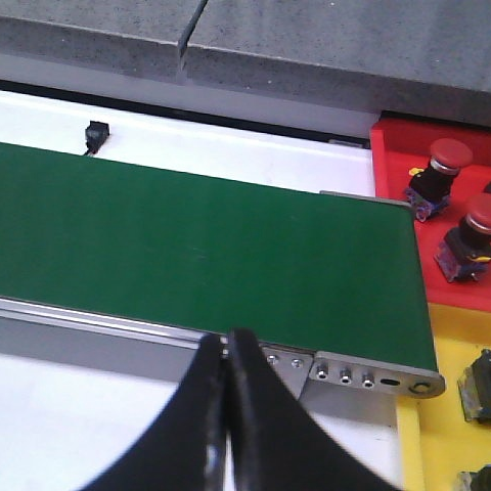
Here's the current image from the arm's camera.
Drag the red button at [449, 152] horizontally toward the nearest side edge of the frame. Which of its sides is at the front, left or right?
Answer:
Right
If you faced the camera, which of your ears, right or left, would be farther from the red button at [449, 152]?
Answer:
Right
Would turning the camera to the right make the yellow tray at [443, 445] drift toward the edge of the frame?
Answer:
No
